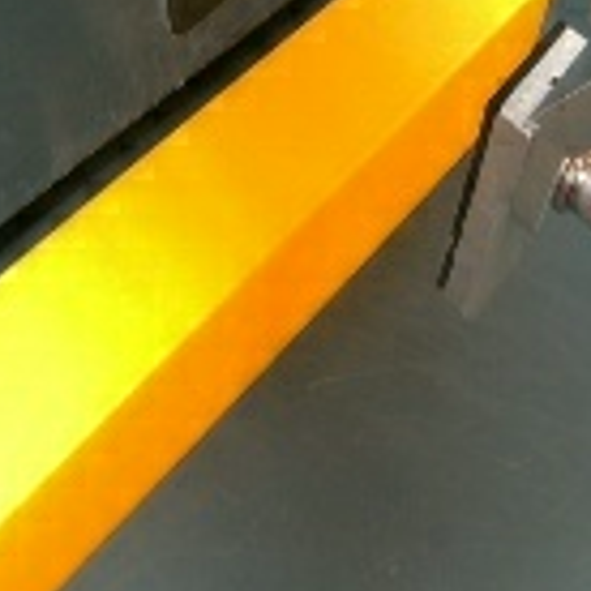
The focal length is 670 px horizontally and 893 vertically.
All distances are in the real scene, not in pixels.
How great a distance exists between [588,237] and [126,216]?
0.432 feet

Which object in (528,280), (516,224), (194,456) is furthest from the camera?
(528,280)

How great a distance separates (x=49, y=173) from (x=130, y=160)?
0.085 feet

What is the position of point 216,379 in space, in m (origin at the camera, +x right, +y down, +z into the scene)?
(-0.019, 0.015, 0.158)

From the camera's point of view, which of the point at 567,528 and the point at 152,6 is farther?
the point at 152,6

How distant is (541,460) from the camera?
0.168m

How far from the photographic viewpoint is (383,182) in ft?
0.566

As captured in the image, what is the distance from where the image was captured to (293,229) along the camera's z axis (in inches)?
5.93

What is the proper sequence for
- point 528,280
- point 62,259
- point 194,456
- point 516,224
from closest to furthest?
point 516,224 → point 62,259 → point 194,456 → point 528,280

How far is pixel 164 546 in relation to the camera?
0.157 m

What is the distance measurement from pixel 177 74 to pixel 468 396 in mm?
113

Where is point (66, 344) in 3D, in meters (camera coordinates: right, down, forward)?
(-0.047, 0.008, 0.137)

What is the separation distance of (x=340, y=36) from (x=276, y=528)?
9.6 centimetres

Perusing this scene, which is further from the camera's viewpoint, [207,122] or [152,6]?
[152,6]

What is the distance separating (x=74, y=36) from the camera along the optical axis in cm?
18.9

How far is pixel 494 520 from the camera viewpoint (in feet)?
0.529

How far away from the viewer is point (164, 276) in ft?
0.473

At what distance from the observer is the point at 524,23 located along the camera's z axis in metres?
0.192

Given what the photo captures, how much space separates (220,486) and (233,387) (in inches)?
0.71

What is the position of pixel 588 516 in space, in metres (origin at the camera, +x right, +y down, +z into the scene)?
(0.069, 0.039, 0.162)

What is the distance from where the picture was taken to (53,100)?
0.188 m

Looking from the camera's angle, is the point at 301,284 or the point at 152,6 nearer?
the point at 301,284

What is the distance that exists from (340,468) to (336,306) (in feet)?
0.116
